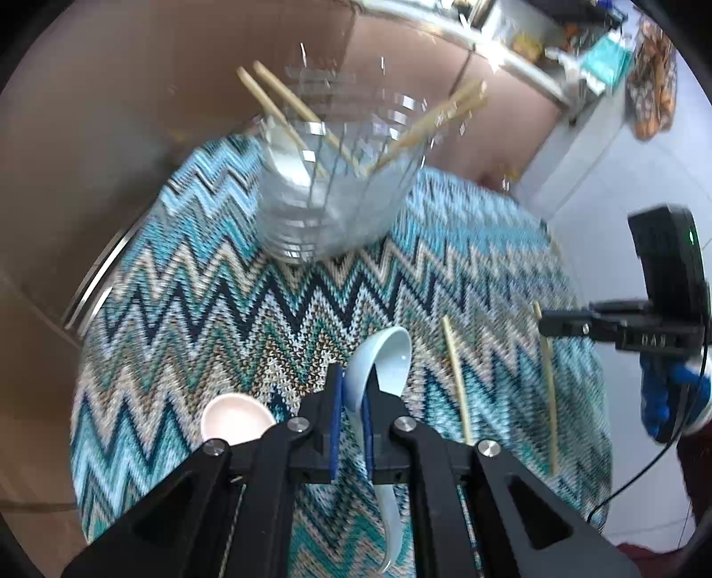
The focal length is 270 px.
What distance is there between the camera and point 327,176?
0.553 feet

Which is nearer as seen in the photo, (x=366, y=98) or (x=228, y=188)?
(x=366, y=98)

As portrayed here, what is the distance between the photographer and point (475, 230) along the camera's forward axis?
1.133 ft

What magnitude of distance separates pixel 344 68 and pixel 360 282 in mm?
1051

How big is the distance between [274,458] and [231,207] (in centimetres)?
26.2

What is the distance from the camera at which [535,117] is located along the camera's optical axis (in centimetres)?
72.9

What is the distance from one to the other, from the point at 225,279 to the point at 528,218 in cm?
50.9

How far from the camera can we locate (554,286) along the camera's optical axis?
1.092 feet

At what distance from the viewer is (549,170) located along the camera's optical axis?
0.775 metres

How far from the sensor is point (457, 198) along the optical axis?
37.9 centimetres

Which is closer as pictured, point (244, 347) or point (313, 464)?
point (313, 464)

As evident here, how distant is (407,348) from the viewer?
0.148 metres

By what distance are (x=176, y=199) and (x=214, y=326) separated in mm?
168

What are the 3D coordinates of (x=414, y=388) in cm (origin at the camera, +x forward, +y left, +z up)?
(20.6, -4.9, -7.1)

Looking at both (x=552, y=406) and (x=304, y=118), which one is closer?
(x=304, y=118)

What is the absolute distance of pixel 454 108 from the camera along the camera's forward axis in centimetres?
15.1

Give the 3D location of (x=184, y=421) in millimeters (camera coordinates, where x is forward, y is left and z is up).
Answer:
(148, 115, -84)

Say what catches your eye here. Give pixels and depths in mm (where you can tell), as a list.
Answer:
- cloth (200, 302): 197 mm
- pinkish spoon (236, 423): 146 mm
- wire utensil basket (334, 195)
- pale blue ceramic spoon (387, 360): 142 mm
